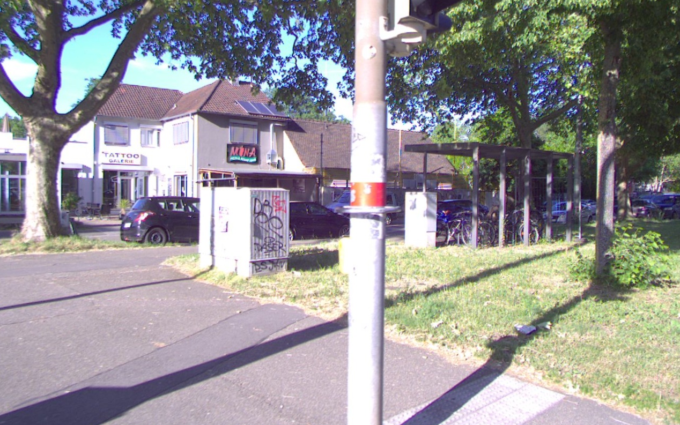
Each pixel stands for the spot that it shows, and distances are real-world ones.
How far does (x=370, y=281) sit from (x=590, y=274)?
3.49 meters

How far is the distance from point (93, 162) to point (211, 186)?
30943 mm

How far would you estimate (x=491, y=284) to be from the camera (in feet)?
27.8

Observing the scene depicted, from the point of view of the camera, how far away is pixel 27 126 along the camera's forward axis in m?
12.8

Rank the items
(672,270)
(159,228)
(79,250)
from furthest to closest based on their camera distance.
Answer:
(159,228) → (79,250) → (672,270)

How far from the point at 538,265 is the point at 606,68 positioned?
3945mm

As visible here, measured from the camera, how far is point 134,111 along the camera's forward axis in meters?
38.1

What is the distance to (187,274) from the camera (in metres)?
8.78

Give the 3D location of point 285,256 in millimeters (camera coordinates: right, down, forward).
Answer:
(-1091, 847, 10510)

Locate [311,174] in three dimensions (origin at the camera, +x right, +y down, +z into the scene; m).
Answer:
(-1.81, -2.28, 32.97)

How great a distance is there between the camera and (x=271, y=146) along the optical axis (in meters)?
36.0

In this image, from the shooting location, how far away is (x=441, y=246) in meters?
13.9

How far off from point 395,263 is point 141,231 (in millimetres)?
7368

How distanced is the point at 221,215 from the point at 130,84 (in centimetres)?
3721

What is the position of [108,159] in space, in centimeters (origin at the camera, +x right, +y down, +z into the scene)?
(-1624, -356, 3651)

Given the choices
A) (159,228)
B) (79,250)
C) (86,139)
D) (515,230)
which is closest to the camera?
(79,250)

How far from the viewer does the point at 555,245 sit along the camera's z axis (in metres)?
15.2

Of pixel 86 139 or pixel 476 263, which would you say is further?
pixel 86 139

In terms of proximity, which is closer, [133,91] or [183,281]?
[183,281]

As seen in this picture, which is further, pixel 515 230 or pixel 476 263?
pixel 515 230

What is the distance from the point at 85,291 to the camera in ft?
23.6

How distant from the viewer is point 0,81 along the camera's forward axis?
468 inches

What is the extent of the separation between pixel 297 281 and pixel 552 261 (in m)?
6.07
